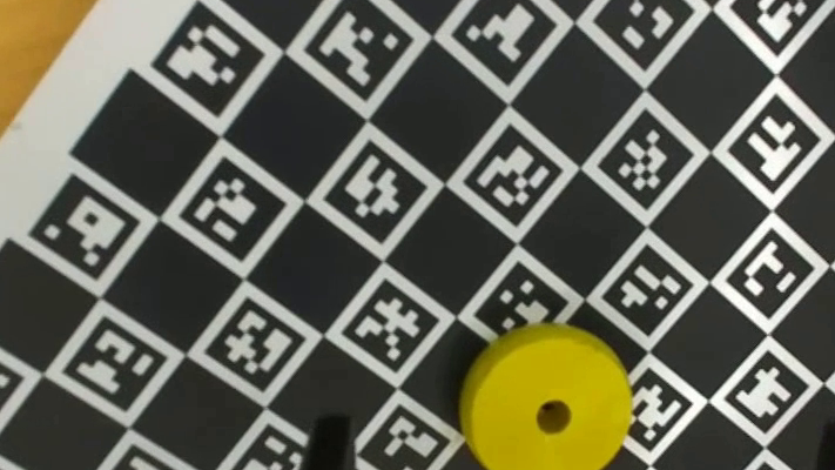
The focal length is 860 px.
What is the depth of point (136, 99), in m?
0.160
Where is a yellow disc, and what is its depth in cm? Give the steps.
Pixel: (545, 401)
Endpoints: (460, 407), (631, 407)
Size in the image = 631 - 460 = 171 px
True size ≈ 3.7 cm
Distance = focal length · true size / size in the image = 860 · 3.7 / 171 = 18.6 cm
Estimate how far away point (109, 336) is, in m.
0.173
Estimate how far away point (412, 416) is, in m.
0.188
